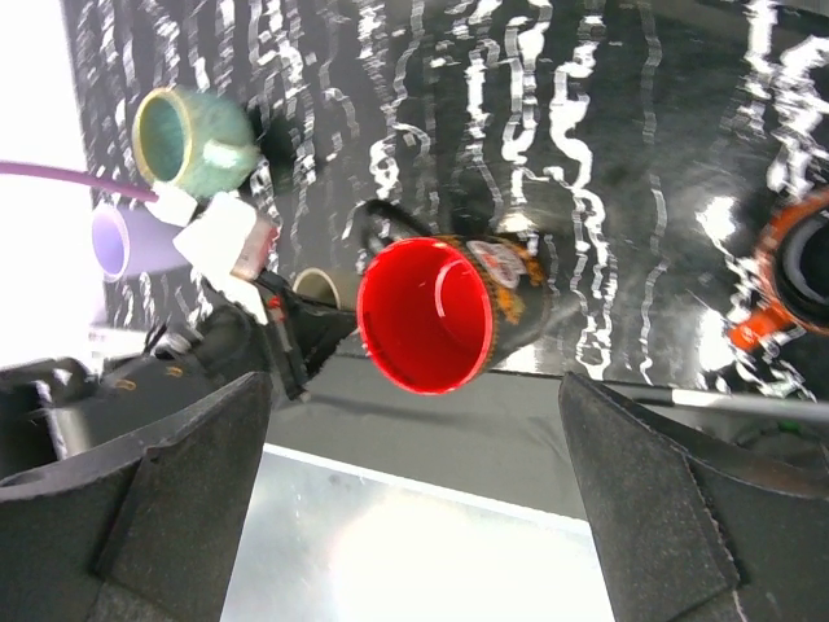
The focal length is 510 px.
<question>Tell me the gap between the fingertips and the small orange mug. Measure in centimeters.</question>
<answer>23.8</answer>
